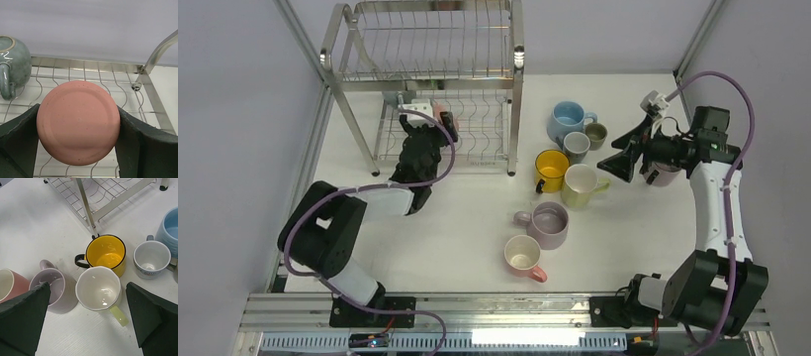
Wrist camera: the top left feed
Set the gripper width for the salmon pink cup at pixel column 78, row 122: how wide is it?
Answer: That'd be about 61 millimetres.
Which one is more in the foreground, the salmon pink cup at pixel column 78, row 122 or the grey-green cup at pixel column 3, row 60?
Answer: The salmon pink cup is nearer.
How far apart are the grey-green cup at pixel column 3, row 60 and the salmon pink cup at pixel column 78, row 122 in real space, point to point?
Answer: The distance is about 196 millimetres.
